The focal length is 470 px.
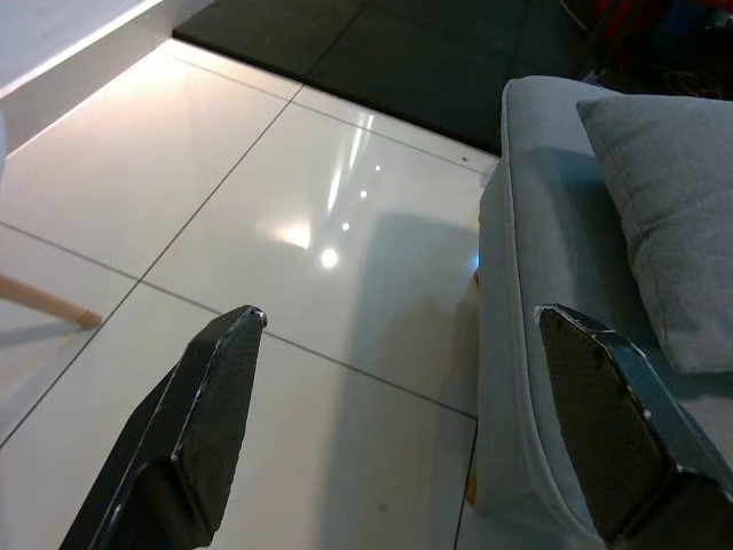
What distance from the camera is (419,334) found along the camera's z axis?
836 mm

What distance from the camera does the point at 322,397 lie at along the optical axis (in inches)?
29.38

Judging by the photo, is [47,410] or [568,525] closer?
[568,525]

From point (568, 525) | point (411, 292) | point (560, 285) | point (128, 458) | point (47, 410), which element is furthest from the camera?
point (411, 292)

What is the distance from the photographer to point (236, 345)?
9.2 cm

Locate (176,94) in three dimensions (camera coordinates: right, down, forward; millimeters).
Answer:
(-442, -403, 1078)

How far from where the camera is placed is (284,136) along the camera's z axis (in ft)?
3.474

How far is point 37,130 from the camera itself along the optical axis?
0.928m

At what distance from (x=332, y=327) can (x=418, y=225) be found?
29.9 cm

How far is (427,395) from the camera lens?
30.79 inches

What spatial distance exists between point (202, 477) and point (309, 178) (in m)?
0.958

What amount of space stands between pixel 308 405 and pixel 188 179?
0.508 metres

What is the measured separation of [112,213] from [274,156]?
0.336m

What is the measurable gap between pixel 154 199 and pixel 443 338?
593mm

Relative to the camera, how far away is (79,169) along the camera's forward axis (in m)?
0.899

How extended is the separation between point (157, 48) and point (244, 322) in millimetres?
1298

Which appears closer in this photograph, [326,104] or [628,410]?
[628,410]

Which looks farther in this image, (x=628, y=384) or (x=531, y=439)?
(x=531, y=439)

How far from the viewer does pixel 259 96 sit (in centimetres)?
112.8

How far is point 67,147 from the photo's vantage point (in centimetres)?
92.4

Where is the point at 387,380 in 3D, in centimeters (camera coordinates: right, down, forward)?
(2.6, 17.8, 78.0)

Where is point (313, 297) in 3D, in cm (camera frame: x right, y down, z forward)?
(-10.2, 4.4, 83.4)

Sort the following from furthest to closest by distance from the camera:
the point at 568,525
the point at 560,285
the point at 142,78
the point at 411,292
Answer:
the point at 142,78
the point at 411,292
the point at 560,285
the point at 568,525
